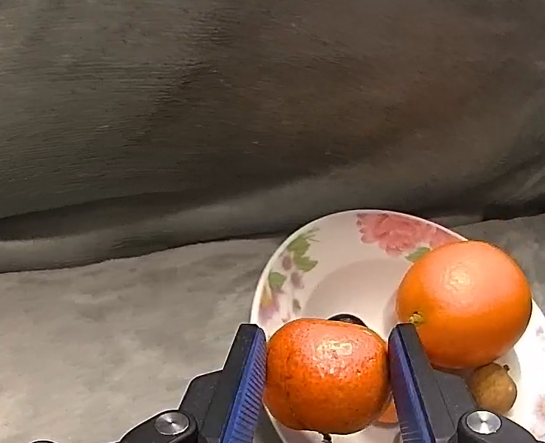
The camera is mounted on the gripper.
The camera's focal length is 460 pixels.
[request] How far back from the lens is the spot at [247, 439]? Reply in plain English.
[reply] The range from the camera to the spot at [247, 439] is 9.1 centimeters.
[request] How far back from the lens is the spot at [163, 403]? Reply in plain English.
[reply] The range from the camera to the spot at [163, 403] is 17.7 centimeters.
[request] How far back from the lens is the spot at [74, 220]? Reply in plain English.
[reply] The range from the camera to the spot at [74, 220] is 20.8 centimeters.
